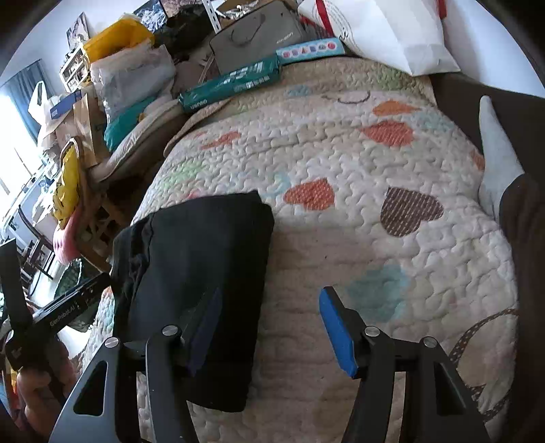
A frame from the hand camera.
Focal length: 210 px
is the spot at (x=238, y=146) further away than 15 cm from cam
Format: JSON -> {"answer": true}
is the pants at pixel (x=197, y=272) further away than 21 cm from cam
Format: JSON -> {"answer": false}
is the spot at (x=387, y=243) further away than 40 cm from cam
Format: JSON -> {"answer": false}
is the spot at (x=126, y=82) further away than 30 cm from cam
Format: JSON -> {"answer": true}
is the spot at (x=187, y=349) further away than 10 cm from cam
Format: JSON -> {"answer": false}
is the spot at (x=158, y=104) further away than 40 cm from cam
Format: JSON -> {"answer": true}
